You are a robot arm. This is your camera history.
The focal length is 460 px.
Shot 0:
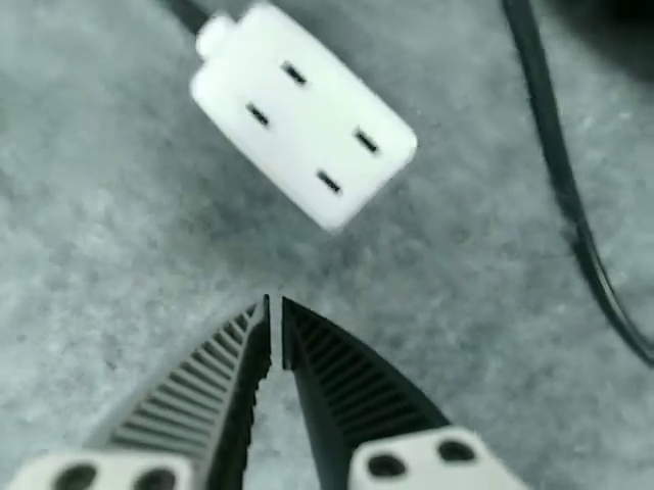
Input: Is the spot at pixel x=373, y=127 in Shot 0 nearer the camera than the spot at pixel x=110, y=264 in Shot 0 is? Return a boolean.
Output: true
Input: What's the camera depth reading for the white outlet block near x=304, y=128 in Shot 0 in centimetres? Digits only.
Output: 10.2
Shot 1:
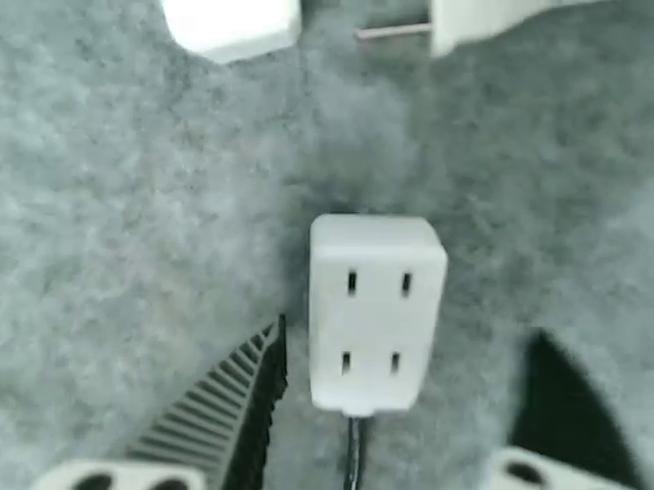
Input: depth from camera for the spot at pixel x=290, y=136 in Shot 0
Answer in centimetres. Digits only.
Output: 10.3
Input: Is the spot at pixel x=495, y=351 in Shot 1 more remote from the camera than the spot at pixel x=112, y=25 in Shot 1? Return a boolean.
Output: true
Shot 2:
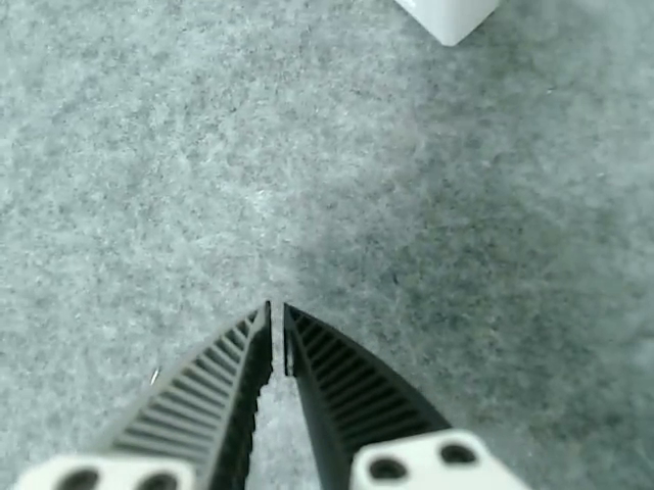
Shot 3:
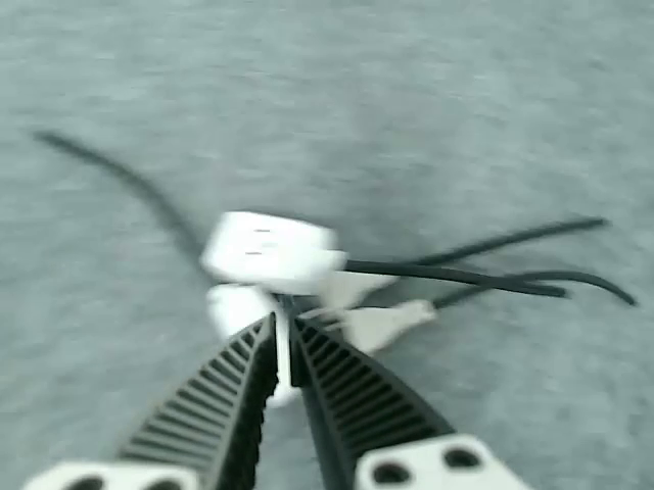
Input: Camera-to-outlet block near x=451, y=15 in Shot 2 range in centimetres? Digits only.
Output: 12.8
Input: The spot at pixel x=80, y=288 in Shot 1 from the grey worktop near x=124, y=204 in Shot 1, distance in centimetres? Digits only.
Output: 2.7
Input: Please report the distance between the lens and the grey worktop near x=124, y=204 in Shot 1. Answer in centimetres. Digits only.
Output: 11.3
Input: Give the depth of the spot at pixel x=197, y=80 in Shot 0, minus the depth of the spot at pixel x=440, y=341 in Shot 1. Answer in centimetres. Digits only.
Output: -3.0
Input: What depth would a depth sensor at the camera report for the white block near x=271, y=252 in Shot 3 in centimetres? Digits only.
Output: 20.3
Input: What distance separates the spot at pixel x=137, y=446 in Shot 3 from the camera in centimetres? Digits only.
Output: 7.7
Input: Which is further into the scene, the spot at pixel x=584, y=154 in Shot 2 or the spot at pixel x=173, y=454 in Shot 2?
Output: spot at pixel x=584, y=154 in Shot 2
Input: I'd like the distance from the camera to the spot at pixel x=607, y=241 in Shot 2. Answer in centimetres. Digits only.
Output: 13.0
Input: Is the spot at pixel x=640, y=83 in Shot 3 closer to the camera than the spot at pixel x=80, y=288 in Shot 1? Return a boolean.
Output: false
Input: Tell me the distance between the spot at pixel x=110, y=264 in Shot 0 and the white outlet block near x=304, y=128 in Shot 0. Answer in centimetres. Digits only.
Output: 7.6
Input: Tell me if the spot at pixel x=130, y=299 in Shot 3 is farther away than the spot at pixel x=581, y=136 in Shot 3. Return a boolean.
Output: false
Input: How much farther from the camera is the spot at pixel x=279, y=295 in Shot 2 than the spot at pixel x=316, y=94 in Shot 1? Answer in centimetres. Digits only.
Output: 4.2
